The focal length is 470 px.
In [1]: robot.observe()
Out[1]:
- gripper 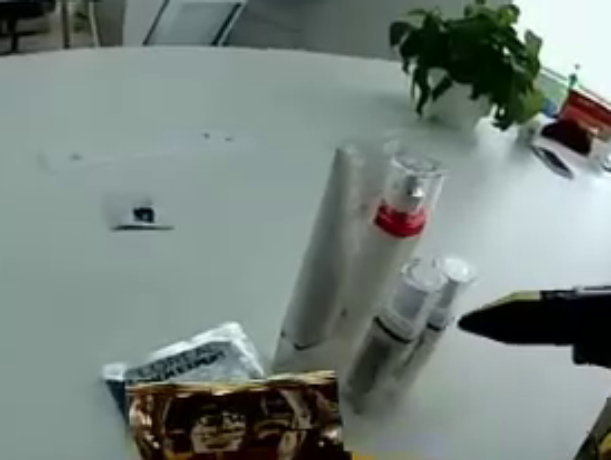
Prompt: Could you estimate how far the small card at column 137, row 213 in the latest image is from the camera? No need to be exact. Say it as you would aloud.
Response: Eighteen inches

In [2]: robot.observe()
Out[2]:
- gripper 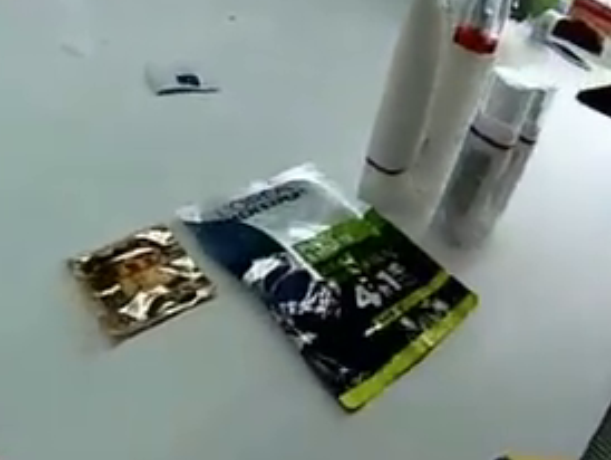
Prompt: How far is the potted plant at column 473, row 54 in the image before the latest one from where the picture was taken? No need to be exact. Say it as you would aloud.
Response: Thirty-six inches

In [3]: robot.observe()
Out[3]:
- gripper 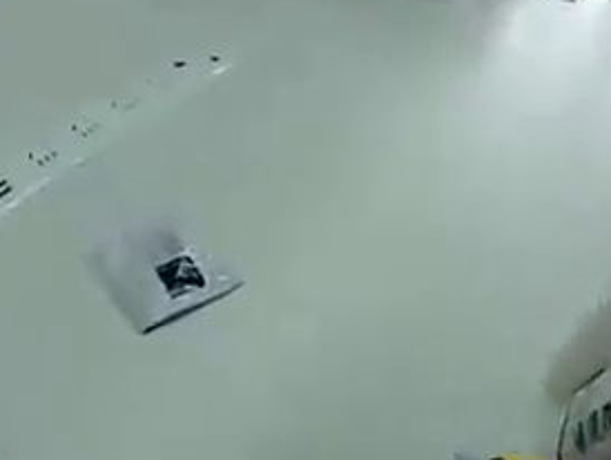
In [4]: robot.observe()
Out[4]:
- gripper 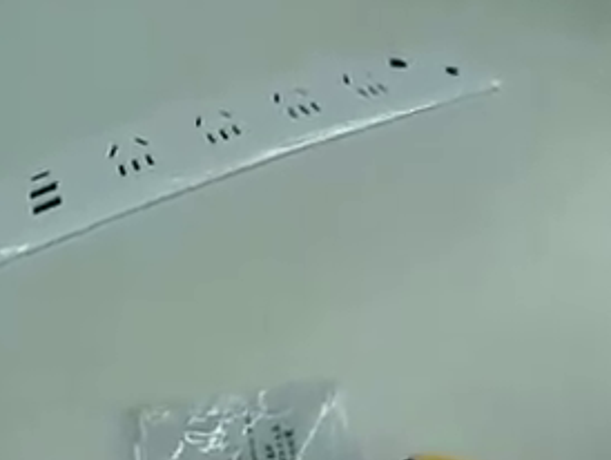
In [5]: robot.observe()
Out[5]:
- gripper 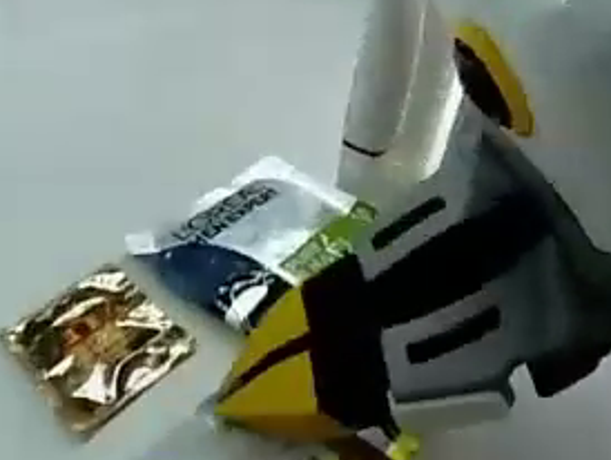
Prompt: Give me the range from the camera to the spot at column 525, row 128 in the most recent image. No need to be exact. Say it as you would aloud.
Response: Three inches

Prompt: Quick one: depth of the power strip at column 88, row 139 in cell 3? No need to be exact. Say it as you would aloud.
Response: Thirteen inches

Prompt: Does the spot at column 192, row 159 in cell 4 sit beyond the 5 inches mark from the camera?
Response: Yep

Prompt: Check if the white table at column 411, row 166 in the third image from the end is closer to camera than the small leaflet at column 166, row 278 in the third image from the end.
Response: Nope

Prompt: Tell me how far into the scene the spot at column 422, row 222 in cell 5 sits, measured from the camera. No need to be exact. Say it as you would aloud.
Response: Six inches

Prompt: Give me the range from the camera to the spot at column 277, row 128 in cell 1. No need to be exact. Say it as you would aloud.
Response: Thirty-one inches

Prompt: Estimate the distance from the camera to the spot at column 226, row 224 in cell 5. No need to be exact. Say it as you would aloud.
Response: Nine inches

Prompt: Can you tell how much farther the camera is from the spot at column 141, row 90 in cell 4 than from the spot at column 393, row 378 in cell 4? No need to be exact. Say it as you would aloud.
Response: Three inches

